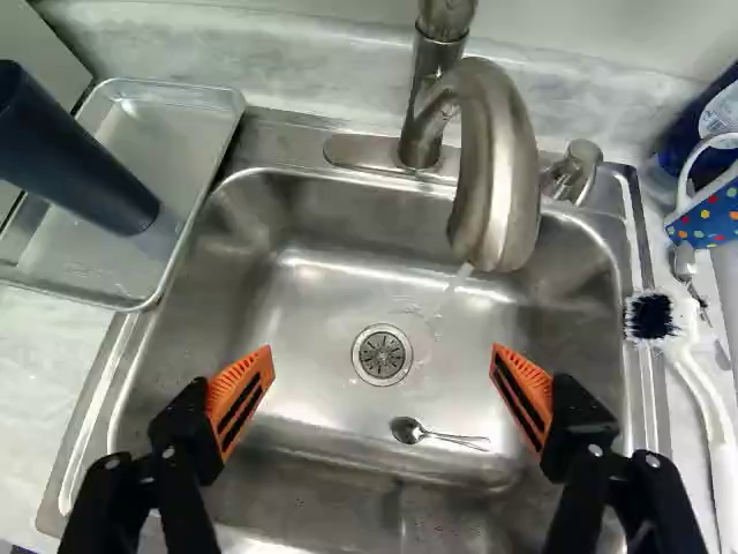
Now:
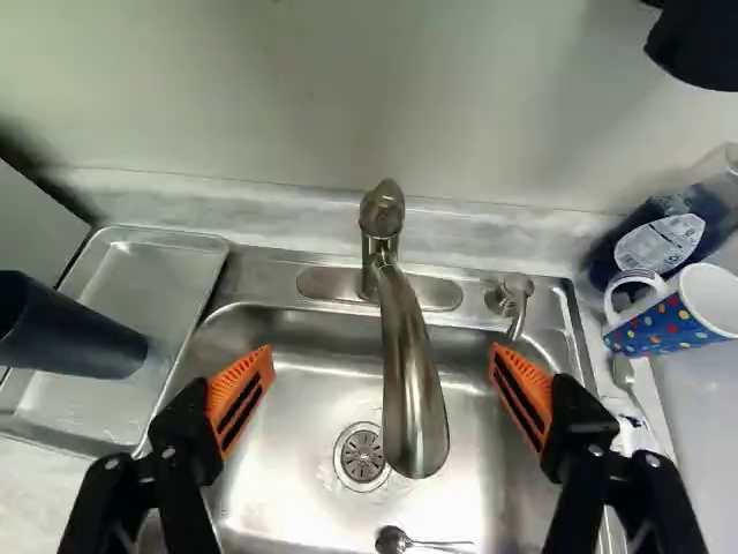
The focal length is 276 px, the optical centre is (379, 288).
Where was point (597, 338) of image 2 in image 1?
[659, 229]
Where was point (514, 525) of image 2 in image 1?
hidden
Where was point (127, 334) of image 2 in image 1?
[135, 179]
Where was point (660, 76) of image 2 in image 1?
out of view
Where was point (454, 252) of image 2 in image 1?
hidden
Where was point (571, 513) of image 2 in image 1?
on the gripper
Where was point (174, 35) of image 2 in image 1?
out of view
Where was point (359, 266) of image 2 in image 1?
[397, 132]
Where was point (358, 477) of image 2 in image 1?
[375, 373]
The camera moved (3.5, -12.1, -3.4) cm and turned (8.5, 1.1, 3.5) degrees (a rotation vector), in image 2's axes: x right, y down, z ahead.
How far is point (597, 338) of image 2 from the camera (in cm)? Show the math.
In image 1: (659, 229)
Lens distortion: small
Corrected for the turn = (659, 229) rotated by (-8.5, -1.1, -3.5) degrees = (639, 255)
Shift in y = 255 - 338 = -83 px
Pixels from centre = 255 - 288 = -33 px
Depth = (focal length * move down - pixels from centre * move ahead) / shift = (276 * (-12.1) - (-33) * (-3.4)) / (-83) = (-3339.6 - 112.2) / (-83) = -3451.8 / (-83) = 41.6 cm
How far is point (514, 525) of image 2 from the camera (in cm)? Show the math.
In image 1: hidden, so can't triangulate
Estimated depth ≈ 42.3 cm
